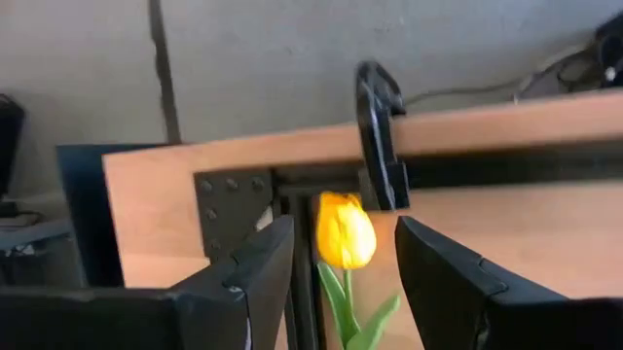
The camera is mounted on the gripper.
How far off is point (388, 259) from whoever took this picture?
198 mm
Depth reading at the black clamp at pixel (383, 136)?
164 mm
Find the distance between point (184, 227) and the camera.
245 mm
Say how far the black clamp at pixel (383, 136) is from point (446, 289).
103 mm
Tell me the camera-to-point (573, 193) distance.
159 mm
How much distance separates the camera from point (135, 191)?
265 mm
